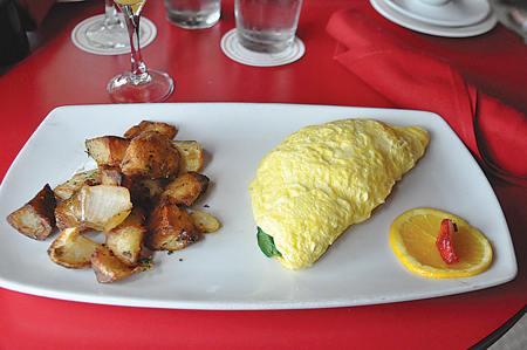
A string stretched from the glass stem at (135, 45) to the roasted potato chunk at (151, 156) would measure 9 inches.
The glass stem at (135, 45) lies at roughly 23 inches from the camera.
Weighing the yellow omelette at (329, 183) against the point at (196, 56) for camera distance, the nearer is the yellow omelette at (329, 183).
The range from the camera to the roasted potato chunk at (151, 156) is 16 inches.
